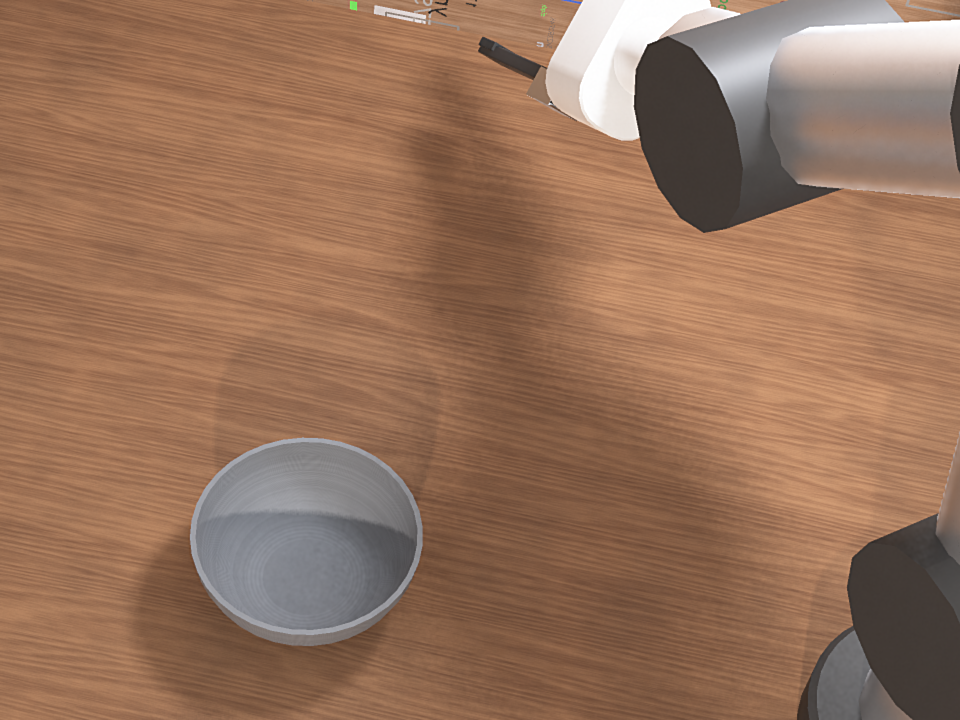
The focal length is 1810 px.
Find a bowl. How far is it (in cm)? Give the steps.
Location: (306, 540)
Edge pixels: (190, 542), (422, 542)
Size in the image = 422 - 190 = 232 px
True size ~ 12.6 cm
Distance from the camera = focal length * true size / size in the image = 1810 * 12.6 / 232 = 98.3 cm
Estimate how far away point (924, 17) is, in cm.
123.6
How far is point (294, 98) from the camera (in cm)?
127.0
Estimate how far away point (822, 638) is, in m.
1.039
